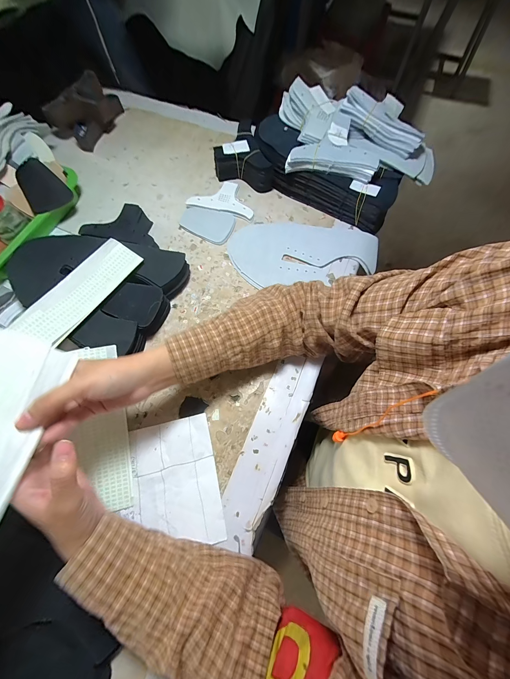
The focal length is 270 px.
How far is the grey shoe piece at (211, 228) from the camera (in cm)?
48.7
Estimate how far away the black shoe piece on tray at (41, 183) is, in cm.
46.7
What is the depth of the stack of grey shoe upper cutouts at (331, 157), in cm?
44.3
